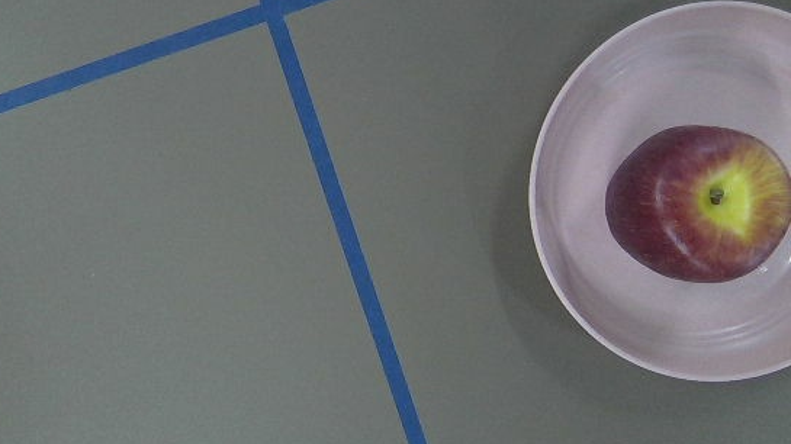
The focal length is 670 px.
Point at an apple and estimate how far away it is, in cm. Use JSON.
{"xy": [698, 199], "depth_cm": 31.0}
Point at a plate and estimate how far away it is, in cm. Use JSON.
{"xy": [708, 64], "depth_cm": 36.6}
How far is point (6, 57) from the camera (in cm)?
38.4
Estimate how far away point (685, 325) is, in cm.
37.3
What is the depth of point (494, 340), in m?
0.385
